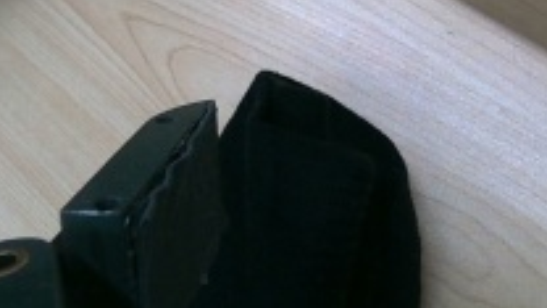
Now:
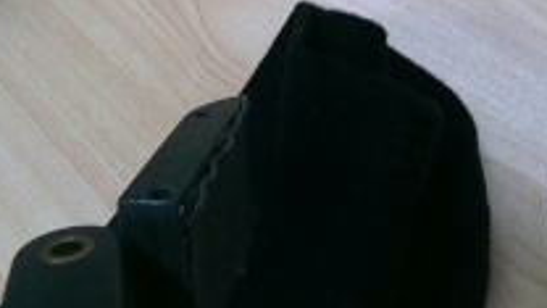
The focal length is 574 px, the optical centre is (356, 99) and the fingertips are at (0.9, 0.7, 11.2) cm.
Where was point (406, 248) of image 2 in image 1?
[351, 274]
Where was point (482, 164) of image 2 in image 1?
[413, 200]
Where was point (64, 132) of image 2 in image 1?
[52, 185]
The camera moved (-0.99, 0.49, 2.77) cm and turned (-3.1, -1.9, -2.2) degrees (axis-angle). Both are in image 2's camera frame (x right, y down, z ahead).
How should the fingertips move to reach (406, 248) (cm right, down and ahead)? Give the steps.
Match in image 1: (351, 274)
Lens distortion: small
Without the rotation = (351, 274) rotated by (3.1, 1.9, 2.2) degrees = (364, 241)
Shift in x = 364 - 406 = -42 px
Pixels from centre = 364 - 356 = 8 px
Depth = (focal length * move right - pixels from centre * move ahead) / shift = (574 * (-0.99) - 8 * 2.77) / (-42) = (-568.26 - 22.16) / (-42) = -590.42 / (-42) = 14.1 cm
Right of the camera = (x - centre x) * depth / focal length = (406 - 356) * 14.1 / 574 = 1.2 cm
Down from the camera = (y - centre y) * depth / focal length = (248 - 99) * 14.1 / 574 = 3.7 cm
Offset = (right, down, depth) - fingertips = (1.2, 3.7, 14.1) - (0.9, 0.7, 11.2) = (0.3, 3.0, 2.9) cm
Would the fingertips close on that exact spot? no
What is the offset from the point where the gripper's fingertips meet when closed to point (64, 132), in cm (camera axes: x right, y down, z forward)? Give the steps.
Match in image 1: (52, 185)
Lens distortion: small
Without the rotation = (52, 185) rotated by (3.1, 1.9, 2.2) degrees = (75, 141)
Shift in x = 75 - 64 = 11 px
Pixels from centre = 75 - 356 = -281 px
Depth = (focal length * move right - pixels from centre * move ahead) / shift = (574 * (-0.99) - (-281) * 2.77) / 11 = (-568.26 - (-778.37)) / 11 = 210.11 / 11 = 19.1 cm
Right of the camera = (x - centre x) * depth / focal length = (64 - 356) * 19.1 / 574 = -9.7 cm
Down from the camera = (y - centre y) * depth / focal length = (132 - 99) * 19.1 / 574 = 1.1 cm
Offset = (right, down, depth) - fingertips = (-9.7, 1.1, 19.1) - (0.9, 0.7, 11.2) = (-10.6, 0.4, 7.9) cm
Would the fingertips close on that exact spot? no
